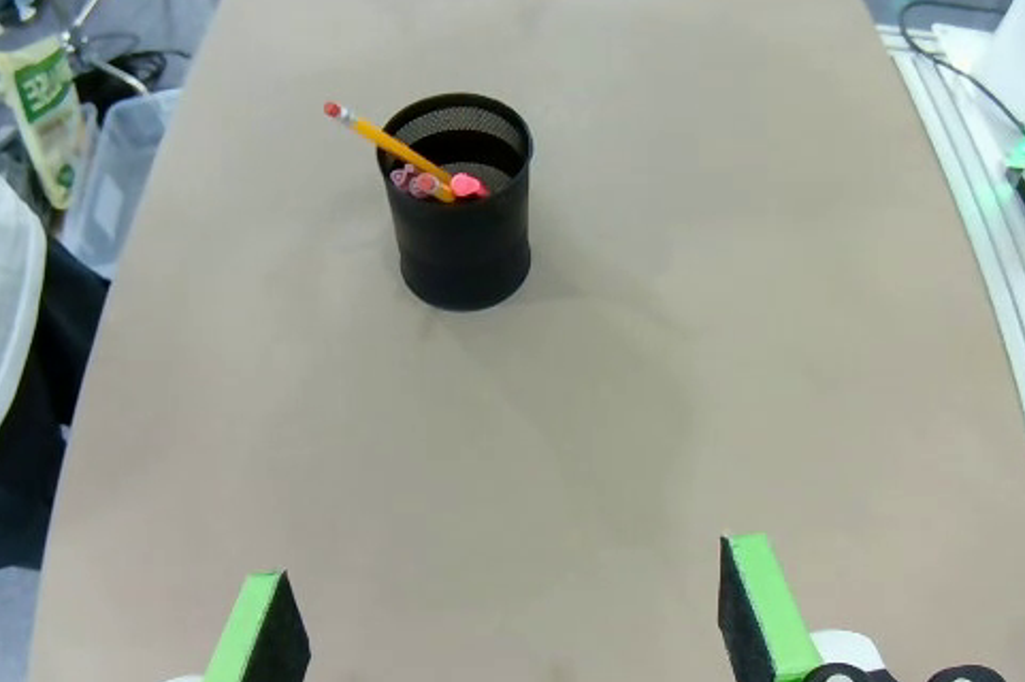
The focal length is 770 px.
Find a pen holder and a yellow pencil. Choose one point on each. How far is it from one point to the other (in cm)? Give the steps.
Pen holder: pixel (463, 248), depth ≈ 40.9 cm
Yellow pencil: pixel (401, 150), depth ≈ 36.8 cm
Difference in the image plane ≈ 5.2 cm
Depth difference = 40.9 − 36.8 = 4.1 cm
Distance = √(difference in the image plane² + depth difference²) = √(5.2² + 4.1²) = 6.6 cm
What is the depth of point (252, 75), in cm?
57.7
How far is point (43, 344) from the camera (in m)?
0.673
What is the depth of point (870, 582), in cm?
37.4
